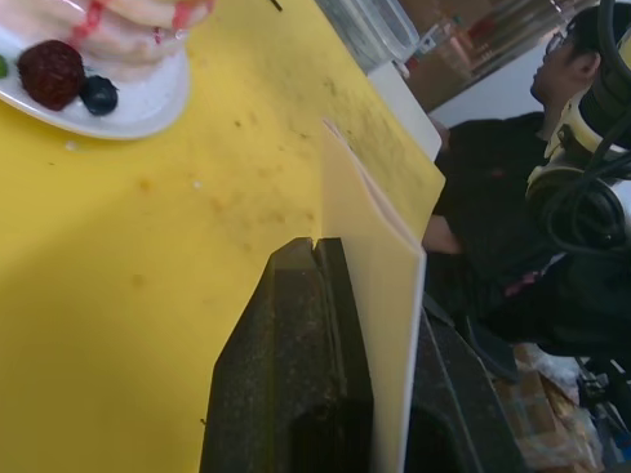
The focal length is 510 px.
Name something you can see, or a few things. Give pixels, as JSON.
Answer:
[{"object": "person", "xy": [493, 201]}]

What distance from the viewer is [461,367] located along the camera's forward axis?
66 millimetres

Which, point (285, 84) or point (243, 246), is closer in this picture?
point (243, 246)

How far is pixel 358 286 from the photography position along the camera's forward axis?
69 millimetres

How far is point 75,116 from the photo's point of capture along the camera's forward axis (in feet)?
0.517

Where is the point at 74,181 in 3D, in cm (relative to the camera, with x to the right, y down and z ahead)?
(-7.8, -1.8, 15.9)

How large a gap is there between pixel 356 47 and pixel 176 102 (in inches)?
12.58

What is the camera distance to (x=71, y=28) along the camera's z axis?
149 millimetres

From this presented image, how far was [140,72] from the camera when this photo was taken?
181 millimetres

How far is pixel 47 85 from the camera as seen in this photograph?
14.4 centimetres

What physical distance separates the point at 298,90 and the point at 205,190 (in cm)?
15.0

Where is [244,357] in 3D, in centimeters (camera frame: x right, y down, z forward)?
(-0.9, 1.5, 6.4)

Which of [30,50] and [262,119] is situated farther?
[262,119]

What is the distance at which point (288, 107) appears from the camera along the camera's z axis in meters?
0.310

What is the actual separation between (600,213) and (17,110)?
34.6 cm

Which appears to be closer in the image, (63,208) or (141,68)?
(63,208)

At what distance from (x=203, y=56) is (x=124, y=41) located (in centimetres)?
10.1

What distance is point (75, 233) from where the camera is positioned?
150 millimetres
